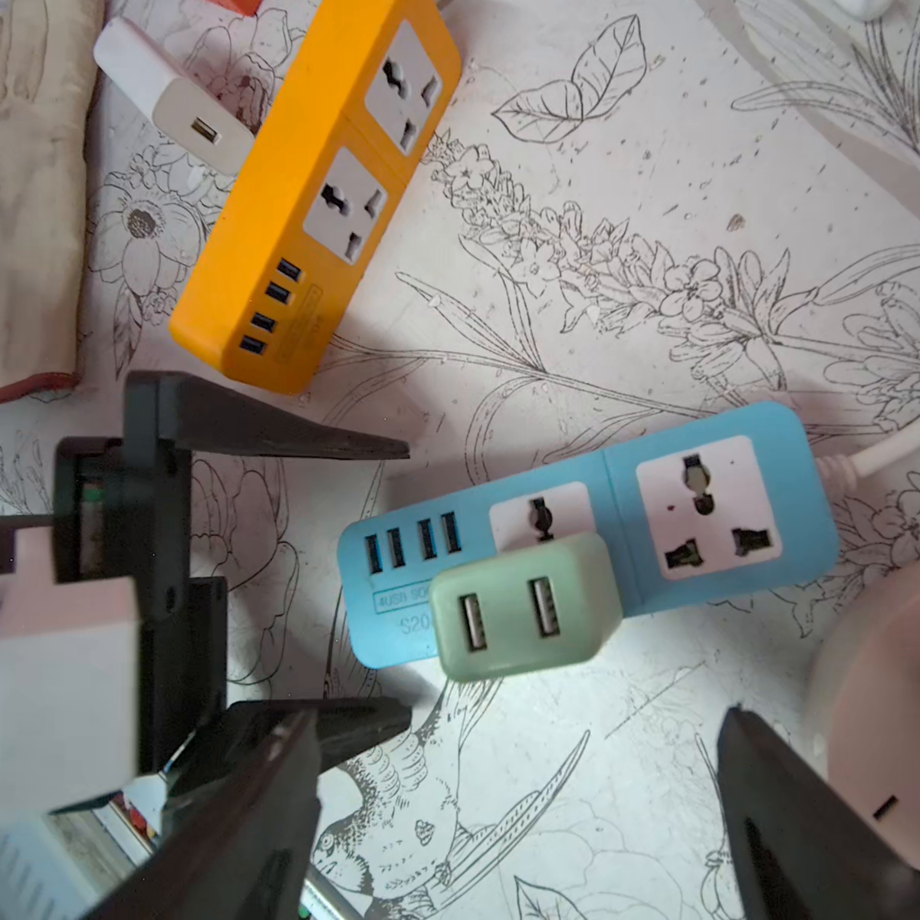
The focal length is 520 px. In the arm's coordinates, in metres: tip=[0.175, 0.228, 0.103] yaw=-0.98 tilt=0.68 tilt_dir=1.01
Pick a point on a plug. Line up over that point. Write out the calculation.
Plug: pixel (528, 608)
Going straight down, the gripper lands at: (606, 643)
Offset right in the image ≈ -0.005 m
Offset up in the image ≈ 0.021 m
Image right, in the arm's axes = (cos(yaw), sin(yaw)) = (cos(-0.98), sin(-0.98)) = (0.557, -0.830)
Image up, in the arm's axes = (-sin(yaw), cos(yaw)) = (0.830, 0.557)
Move = offset right * image right + offset up * image up = -0.005 * (0.557, -0.830) + 0.021 * (0.830, 0.557) = (0.015, 0.016) m
Goal = tip + move = (0.175, 0.228) + (0.015, 0.016) = (0.190, 0.244) m
Distance to move = sqrt(0.015^2 + 0.016^2) = 0.022 m
Lined up before the move (within 0.02 m)? 0.022 >= 0.02, so no
